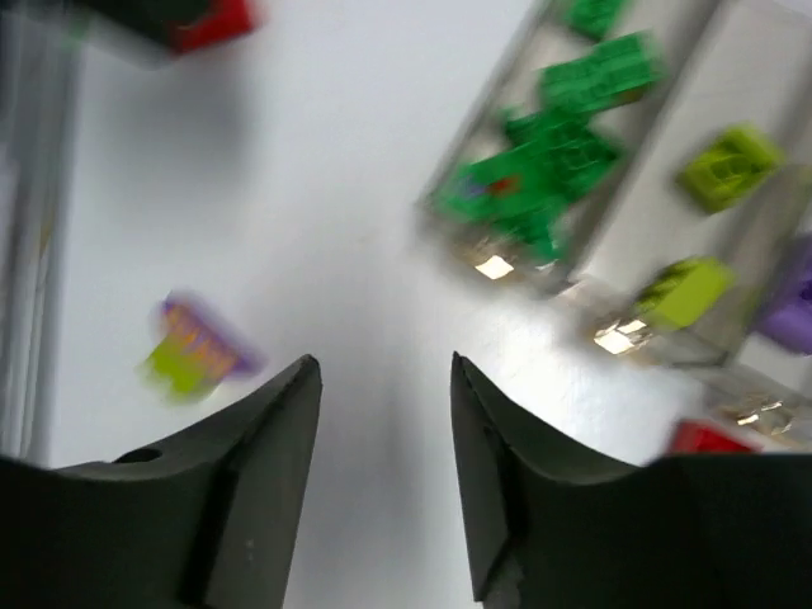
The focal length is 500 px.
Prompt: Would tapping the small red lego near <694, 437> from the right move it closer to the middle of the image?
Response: yes

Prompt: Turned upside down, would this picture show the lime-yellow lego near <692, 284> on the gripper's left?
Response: yes

